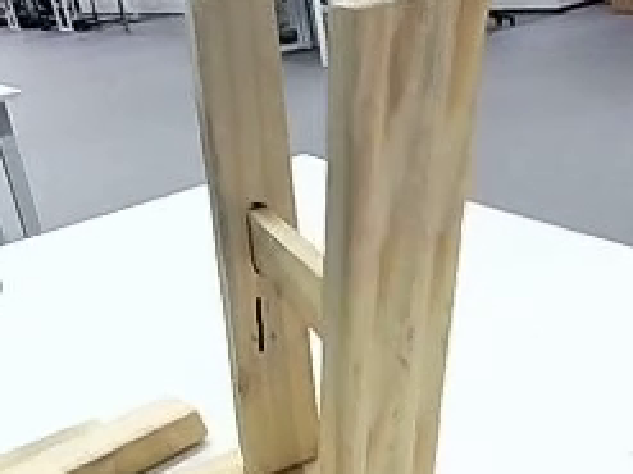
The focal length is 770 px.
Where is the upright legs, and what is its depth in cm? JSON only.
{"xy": [395, 285], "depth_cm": 21.6}
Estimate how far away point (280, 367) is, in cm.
35.2
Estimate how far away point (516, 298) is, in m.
0.541
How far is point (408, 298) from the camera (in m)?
0.220
